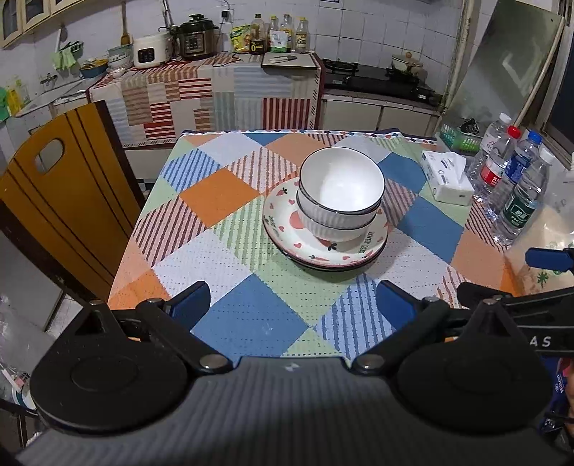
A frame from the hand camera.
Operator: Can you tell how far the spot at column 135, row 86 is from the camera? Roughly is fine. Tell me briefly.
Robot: 45 inches, roughly.
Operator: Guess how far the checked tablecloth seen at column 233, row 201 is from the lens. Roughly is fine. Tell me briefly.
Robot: 20 inches from the camera.
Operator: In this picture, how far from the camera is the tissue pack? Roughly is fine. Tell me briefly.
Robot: 20 inches.
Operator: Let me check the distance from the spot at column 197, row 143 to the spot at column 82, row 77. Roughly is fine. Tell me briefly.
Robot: Roughly 62 inches in a straight line.
